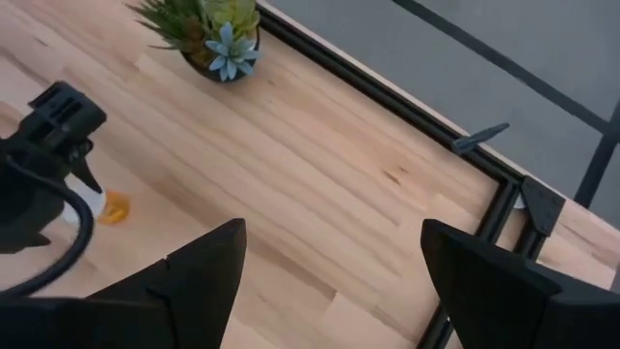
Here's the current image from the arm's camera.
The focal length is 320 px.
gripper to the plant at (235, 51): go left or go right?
left

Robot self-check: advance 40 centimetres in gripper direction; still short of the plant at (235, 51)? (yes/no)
no

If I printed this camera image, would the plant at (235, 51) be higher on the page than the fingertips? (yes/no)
yes

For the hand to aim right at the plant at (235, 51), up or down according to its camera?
up

